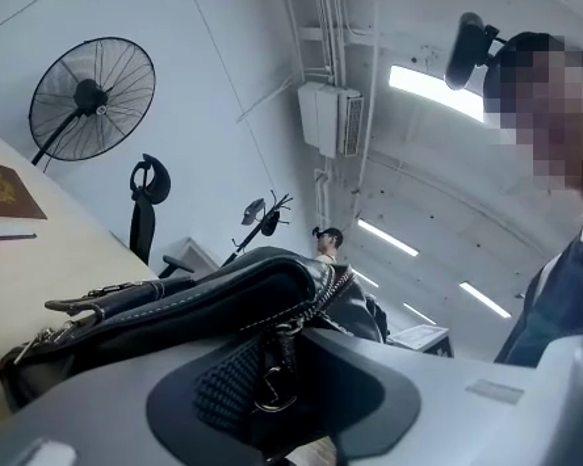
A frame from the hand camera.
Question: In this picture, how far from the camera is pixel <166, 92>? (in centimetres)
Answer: 118.5 cm.

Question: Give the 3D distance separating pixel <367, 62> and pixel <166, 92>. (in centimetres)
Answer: 213.0 cm.

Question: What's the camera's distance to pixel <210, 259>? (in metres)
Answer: 2.065 m.

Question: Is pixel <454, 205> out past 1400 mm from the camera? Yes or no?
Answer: Yes.

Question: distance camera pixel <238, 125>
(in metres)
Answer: 1.924 m.

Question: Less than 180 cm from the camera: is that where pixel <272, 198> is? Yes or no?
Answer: No.

